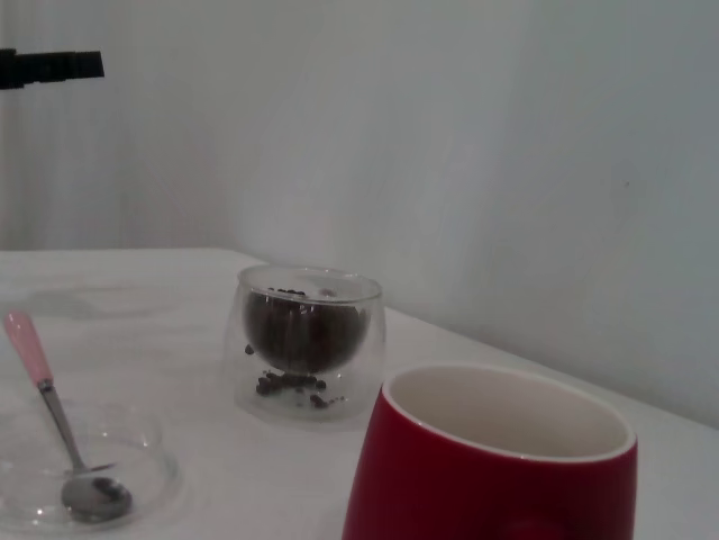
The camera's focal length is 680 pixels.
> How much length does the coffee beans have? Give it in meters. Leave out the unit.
0.066
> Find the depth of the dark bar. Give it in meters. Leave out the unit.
0.486
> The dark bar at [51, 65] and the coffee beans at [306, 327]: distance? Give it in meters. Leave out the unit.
0.281
